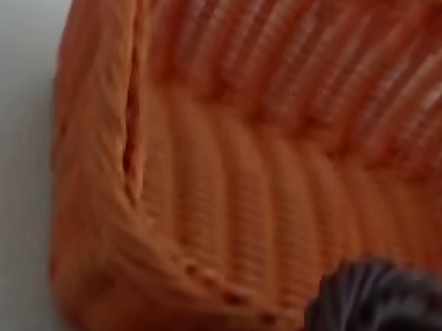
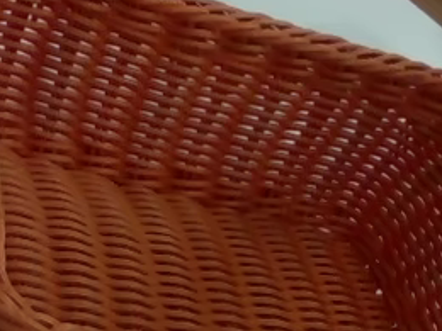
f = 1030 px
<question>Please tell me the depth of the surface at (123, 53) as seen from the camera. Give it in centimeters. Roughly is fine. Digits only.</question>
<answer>47</answer>
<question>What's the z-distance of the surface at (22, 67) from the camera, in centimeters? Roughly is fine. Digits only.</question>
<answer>46</answer>
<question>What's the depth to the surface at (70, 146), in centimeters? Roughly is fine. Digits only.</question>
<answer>49</answer>
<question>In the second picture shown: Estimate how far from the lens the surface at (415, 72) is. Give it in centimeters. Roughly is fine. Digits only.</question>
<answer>52</answer>
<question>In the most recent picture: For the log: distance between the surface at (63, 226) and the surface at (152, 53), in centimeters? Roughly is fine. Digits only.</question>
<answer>9</answer>
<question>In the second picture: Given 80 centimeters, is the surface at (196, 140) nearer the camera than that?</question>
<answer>yes</answer>
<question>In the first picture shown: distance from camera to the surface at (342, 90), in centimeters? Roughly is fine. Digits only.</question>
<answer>51</answer>
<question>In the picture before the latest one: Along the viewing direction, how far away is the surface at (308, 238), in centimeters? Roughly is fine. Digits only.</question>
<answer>46</answer>
